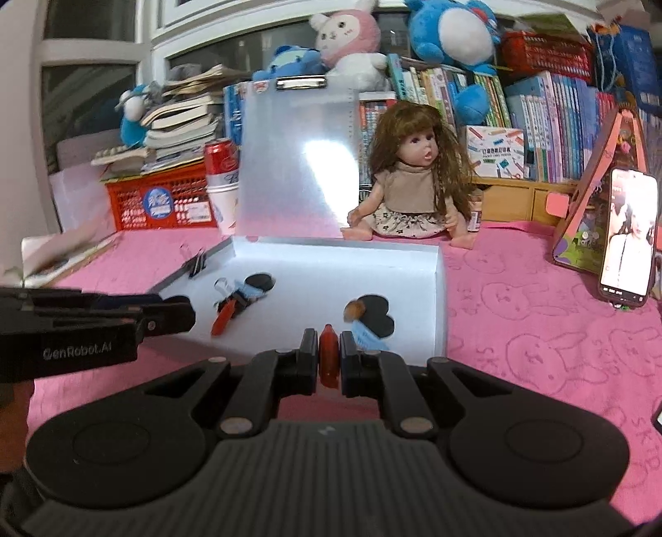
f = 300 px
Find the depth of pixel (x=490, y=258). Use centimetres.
Around 41 centimetres.
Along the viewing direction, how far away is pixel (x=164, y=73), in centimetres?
The camera is 75 centimetres from pixel (x=164, y=73).
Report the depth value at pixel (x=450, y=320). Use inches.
About 11 inches from the camera.
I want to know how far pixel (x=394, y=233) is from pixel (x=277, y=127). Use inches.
Looks like 12 inches.
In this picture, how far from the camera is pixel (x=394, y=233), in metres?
0.49 metres or so.
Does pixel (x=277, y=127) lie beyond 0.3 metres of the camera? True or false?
True
